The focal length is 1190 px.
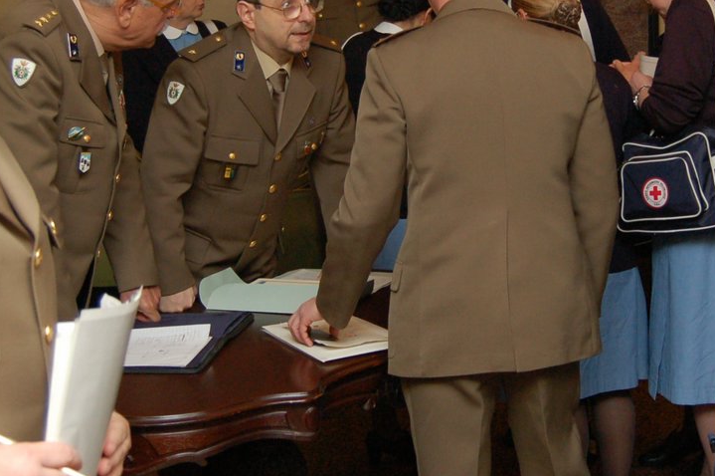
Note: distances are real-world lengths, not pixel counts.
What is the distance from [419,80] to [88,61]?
980 mm

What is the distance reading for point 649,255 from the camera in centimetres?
402

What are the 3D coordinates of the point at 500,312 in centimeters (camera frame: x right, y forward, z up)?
(33, 275, -17)

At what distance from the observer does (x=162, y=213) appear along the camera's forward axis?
354cm

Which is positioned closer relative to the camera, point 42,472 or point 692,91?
point 42,472

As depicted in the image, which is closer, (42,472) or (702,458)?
(42,472)

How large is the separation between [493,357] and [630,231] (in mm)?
1085

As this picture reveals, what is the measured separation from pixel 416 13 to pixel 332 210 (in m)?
0.98

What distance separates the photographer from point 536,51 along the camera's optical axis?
2781 millimetres

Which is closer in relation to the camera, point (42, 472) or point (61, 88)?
point (42, 472)

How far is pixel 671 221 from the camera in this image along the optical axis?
356cm

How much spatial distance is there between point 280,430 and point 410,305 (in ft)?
1.33

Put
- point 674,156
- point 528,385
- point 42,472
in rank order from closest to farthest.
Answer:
1. point 42,472
2. point 528,385
3. point 674,156

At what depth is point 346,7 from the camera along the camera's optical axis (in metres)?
7.29

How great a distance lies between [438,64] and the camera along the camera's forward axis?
108 inches

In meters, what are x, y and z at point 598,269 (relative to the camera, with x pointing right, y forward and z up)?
(0.61, 2.99, -0.08)

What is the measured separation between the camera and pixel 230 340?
3055 millimetres

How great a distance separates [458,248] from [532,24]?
58 centimetres

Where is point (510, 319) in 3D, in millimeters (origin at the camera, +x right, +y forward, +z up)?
(354, 2756, -187)

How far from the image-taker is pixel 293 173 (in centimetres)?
376

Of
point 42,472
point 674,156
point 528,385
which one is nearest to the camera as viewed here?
point 42,472

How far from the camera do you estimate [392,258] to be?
4398 mm

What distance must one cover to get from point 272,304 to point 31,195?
1.67 metres
